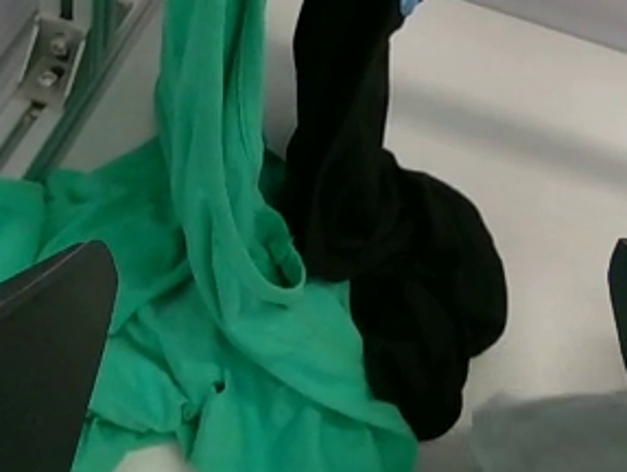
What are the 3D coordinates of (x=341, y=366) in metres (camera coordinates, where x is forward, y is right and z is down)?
(0.475, 0.016, 0.070)

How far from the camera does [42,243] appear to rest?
49.8 cm

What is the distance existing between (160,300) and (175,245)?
1.36 inches

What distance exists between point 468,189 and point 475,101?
0.10m

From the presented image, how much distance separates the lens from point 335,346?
0.48 meters

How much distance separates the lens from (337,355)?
1.565 feet

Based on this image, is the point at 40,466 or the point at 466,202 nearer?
the point at 40,466

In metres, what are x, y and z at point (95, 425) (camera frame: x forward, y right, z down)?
(0.454, -0.111, 0.095)

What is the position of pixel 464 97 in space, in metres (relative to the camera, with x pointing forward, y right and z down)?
(0.718, 0.129, -0.118)

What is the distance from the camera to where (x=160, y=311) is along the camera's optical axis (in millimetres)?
479

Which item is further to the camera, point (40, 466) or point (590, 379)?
point (590, 379)

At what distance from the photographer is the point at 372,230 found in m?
0.50

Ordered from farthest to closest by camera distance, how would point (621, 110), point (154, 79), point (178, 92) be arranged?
point (621, 110), point (154, 79), point (178, 92)

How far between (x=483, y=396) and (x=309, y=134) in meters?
0.22

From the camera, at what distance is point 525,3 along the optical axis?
2.731 feet

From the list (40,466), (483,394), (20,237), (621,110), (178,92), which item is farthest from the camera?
(621,110)

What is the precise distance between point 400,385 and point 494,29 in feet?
1.41

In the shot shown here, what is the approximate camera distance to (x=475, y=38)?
77.4 cm

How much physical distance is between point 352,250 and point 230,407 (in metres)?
0.11

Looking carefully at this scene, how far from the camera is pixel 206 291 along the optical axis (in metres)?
0.42

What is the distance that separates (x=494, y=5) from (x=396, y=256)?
16.65 inches

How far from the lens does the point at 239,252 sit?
396 mm

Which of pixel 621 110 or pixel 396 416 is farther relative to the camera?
pixel 621 110
